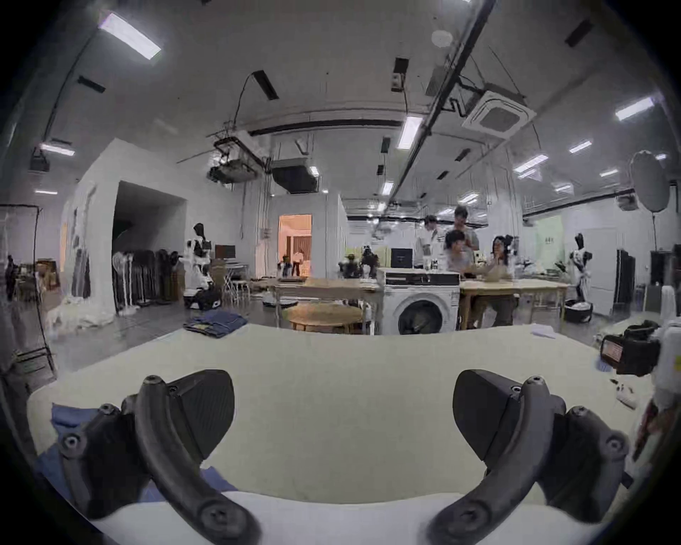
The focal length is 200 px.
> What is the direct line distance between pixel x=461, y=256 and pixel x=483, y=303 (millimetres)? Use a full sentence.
The distance separating pixel x=461, y=256 and pixel x=483, y=303 is roughly 599 mm.
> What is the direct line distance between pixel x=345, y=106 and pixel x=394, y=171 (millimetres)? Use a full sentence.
The distance separating pixel x=345, y=106 and pixel x=394, y=171 is roughly 5091 mm.
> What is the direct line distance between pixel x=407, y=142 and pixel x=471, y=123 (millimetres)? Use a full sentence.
The distance separating pixel x=407, y=142 and pixel x=471, y=123 is roughly 1482 mm.
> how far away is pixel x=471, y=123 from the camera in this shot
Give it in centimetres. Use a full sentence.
The distance between the lens and pixel x=471, y=123 is 227.3 cm.
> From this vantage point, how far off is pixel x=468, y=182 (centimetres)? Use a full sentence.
Pixel x=468, y=182 has a depth from the camera of 643.3 cm.
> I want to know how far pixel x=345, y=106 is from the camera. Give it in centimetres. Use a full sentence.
Pixel x=345, y=106 sits 339.3 cm from the camera.
